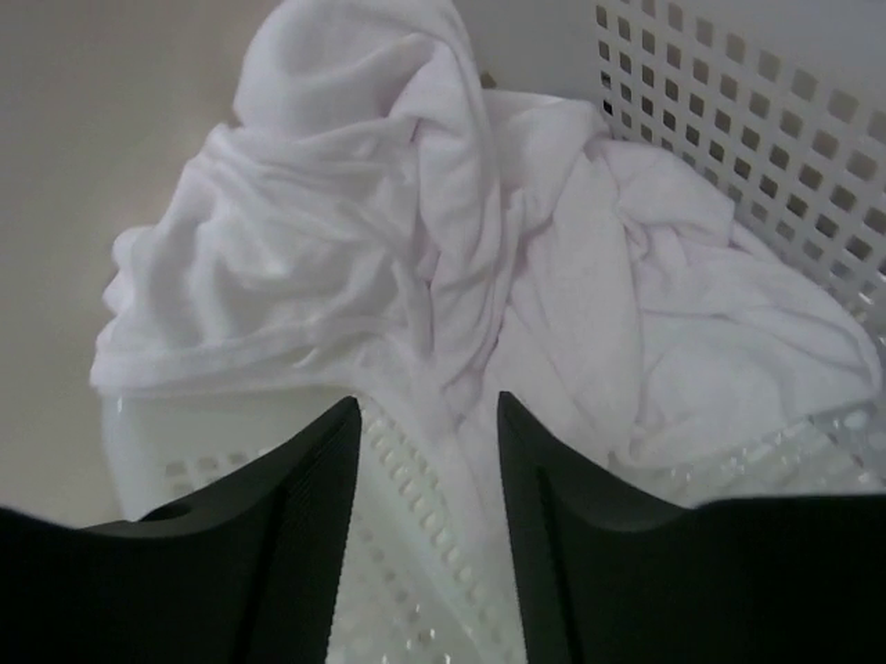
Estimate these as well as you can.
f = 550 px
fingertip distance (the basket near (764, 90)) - 13.1 cm.
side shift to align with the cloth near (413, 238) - 0.7 cm left.
